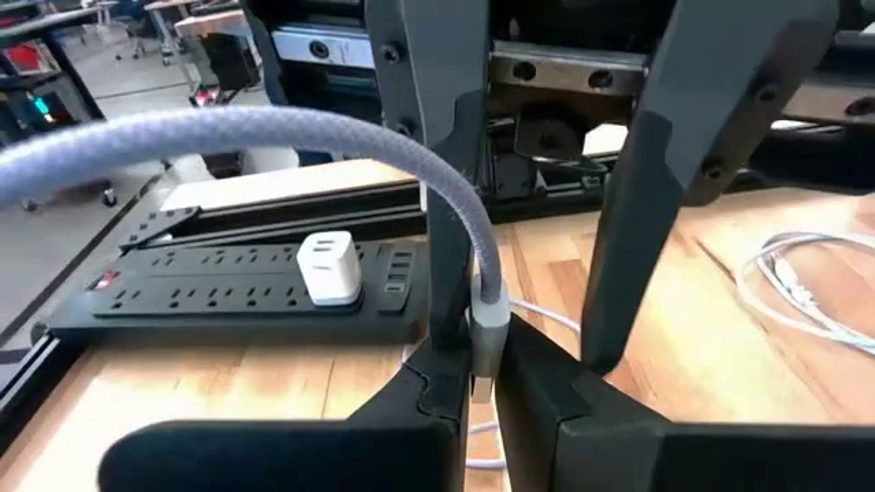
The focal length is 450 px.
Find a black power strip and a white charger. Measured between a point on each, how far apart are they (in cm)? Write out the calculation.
Black power strip: at (246, 279), depth ≈ 33.6 cm
White charger: at (328, 267), depth ≈ 28.9 cm
Gap in the image plane ≈ 7.5 cm
Depth gap = 33.6 − 28.9 = 4.7 cm
Distance = √(gap in the image plane² + depth gap²) = √(7.5² + 4.7²) = 8.9 cm
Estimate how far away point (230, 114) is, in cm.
4.3
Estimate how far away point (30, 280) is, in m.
2.07
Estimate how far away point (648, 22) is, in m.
0.10
